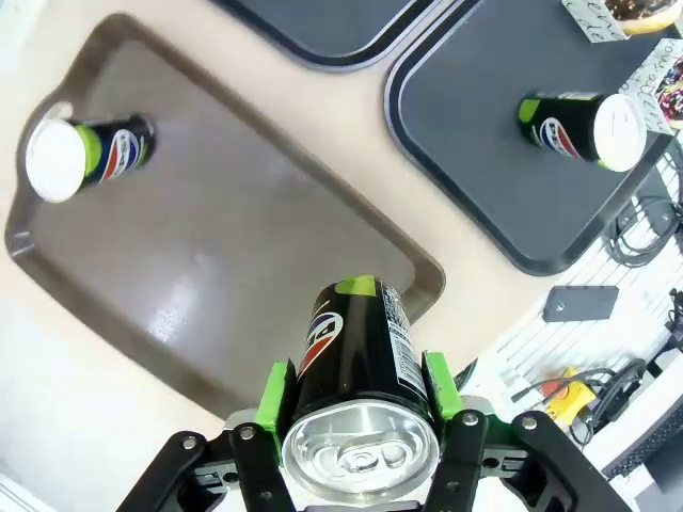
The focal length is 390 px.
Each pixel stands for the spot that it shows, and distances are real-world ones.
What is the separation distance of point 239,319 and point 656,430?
3.236ft

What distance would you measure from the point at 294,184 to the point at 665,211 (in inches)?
24.40

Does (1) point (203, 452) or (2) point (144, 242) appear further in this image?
(2) point (144, 242)

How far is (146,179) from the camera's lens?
31.1 cm

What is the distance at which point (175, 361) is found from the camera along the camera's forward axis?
0.390 m

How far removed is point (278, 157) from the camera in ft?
1.018

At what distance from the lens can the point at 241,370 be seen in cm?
39.9

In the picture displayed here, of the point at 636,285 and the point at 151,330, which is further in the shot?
the point at 636,285

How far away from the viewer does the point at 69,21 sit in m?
0.244

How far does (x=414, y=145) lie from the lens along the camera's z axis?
1.021 ft

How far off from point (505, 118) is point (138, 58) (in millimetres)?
323

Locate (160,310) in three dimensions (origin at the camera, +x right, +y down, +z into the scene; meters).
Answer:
(-0.185, 0.051, 0.365)

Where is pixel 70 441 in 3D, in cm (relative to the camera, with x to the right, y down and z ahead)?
(-44.2, 29.4, 47.3)

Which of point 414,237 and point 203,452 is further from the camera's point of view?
point 414,237

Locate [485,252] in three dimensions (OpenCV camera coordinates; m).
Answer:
(0.138, -0.009, 0.356)

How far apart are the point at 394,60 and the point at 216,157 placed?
16.8cm

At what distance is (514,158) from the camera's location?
0.318 meters

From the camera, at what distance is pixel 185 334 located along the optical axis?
378mm

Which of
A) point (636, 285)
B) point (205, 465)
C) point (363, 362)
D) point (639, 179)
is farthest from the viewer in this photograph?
point (636, 285)

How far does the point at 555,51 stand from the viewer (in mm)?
277

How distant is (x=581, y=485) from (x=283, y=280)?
31.3 cm

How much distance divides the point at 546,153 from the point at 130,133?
355 millimetres

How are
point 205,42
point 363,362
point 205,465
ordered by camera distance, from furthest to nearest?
point 205,42 → point 363,362 → point 205,465
